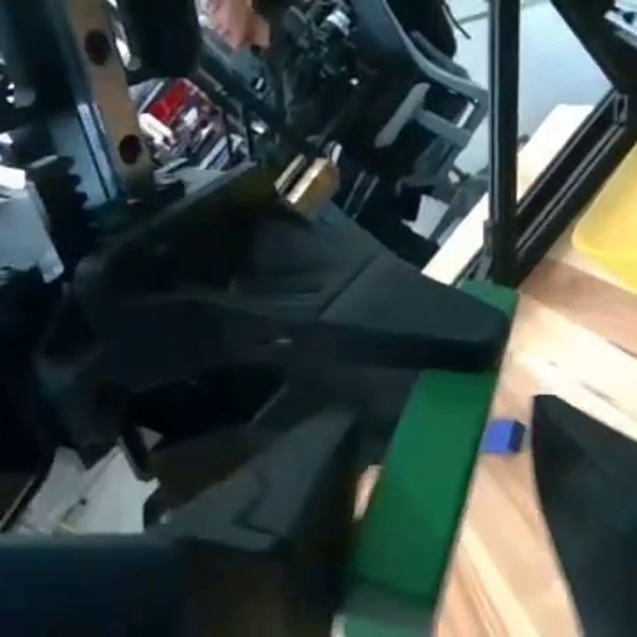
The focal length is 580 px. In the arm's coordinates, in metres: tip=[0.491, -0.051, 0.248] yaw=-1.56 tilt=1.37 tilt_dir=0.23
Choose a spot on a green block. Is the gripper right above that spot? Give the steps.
Green block: at (409, 522)
Where the gripper would land: (452, 423)
Error right in the image ≈ 0.000 m
Error up in the image ≈ -0.027 m
Image right, in the arm's axes = (cos(yaw), sin(yaw)) = (cos(-1.56), sin(-1.56)) = (0.011, -1.000)
Image up, in the arm's axes = (-sin(yaw), cos(yaw)) = (1.000, 0.011)
Move = error right × image right + error up × image up = 0.000 × (0.011, -1.000) + (-0.027) × (1.000, 0.011) = (-0.027, 0.000) m
Goal = tip + move = (0.491, -0.051) + (-0.027, 0.000) = (0.464, -0.051) m
Distance to move = √((-0.027)² + 0.000²) = 0.027 m
Lined up (within 0.02 m)? 0.027 ≥ 0.02, so no
